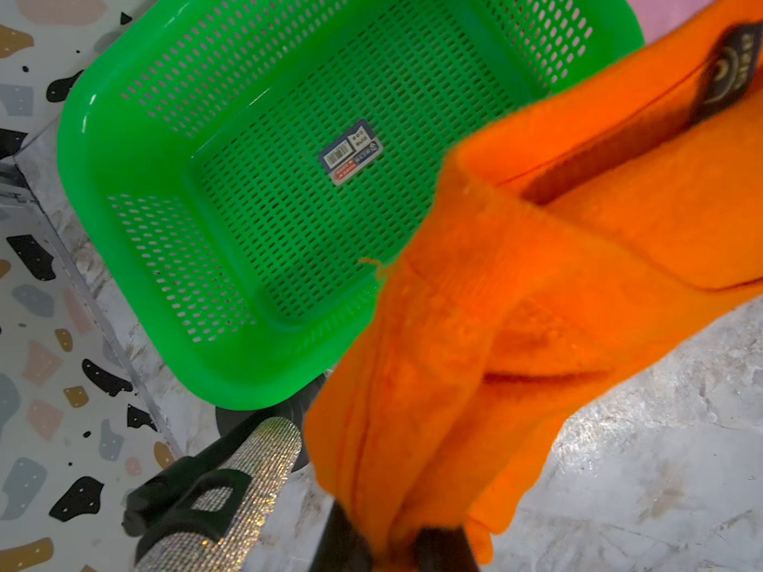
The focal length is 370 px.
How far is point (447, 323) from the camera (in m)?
0.065
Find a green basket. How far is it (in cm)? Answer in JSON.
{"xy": [413, 30], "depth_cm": 32.9}
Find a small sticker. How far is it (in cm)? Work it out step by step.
Location: (356, 149)
Endpoints: (325, 172), (374, 134)
Span in the image = √((374 − 325)² + (172 − 134)²) = 62 px
Physical span ≈ 5.6 cm
Distance from the camera = focal length × physical span / span in the image = 370 × 5.6 / 62 = 33.4 cm
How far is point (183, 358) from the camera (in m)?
0.258
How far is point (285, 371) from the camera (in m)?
0.260
